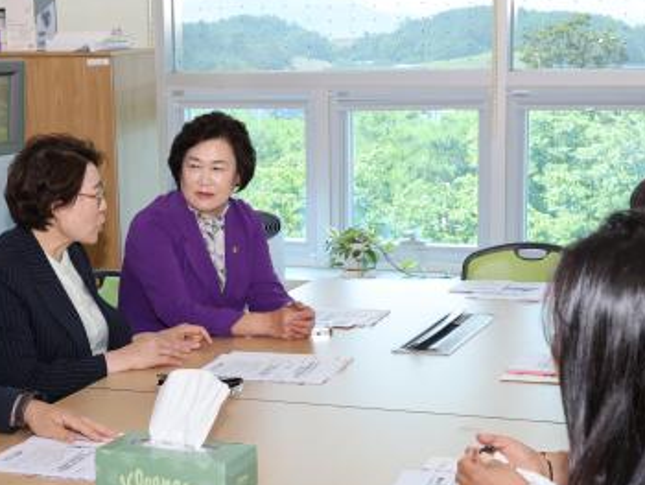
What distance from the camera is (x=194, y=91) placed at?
239 inches

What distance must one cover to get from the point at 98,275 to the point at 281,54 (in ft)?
6.95

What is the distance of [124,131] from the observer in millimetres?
5534

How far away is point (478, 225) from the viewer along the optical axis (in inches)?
230

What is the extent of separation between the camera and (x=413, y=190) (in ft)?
19.4

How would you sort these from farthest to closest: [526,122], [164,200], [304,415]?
[526,122]
[164,200]
[304,415]

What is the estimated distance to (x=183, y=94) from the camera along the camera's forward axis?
6098 millimetres

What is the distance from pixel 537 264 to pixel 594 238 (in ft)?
10.6

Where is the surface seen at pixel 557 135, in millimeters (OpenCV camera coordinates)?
(1005, -457, 5669)

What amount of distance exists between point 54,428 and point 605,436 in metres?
1.52

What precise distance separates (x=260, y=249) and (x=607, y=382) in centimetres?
282

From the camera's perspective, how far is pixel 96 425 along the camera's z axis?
2.59m

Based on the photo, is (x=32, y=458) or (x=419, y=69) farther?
(x=419, y=69)

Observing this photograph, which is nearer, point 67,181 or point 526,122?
point 67,181

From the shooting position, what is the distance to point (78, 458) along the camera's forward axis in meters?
2.47

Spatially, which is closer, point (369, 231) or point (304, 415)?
point (304, 415)

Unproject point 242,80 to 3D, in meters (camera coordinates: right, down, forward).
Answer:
(-0.37, -0.74, 5.98)

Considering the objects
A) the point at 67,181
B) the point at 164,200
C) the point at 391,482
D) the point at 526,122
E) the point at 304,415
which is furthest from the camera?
the point at 526,122

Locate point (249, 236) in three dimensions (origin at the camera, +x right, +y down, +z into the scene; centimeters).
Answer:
(-23, -2, 411)

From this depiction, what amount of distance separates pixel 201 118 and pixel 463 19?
2010 millimetres

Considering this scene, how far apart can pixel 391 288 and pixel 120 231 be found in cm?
163

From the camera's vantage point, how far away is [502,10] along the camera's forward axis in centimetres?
557

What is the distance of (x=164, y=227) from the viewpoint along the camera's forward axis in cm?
387
